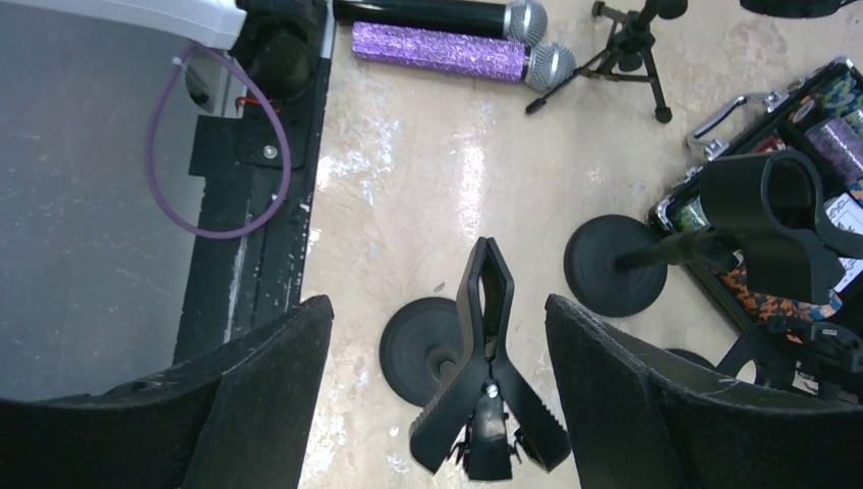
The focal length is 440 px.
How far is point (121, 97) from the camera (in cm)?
46.2
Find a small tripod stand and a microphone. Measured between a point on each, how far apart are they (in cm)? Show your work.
Small tripod stand: pixel (627, 53), depth ≈ 42.8 cm
Microphone: pixel (522, 19), depth ≈ 46.0 cm
Offset in the image plane ≈ 10.8 cm
Depth offset = 46.0 - 42.8 = 3.2 cm
Total distance = sqrt(offset in the image plane^2 + depth offset^2) = sqrt(10.8^2 + 3.2^2) = 11.3 cm
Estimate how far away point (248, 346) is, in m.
0.10
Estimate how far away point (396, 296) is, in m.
0.46
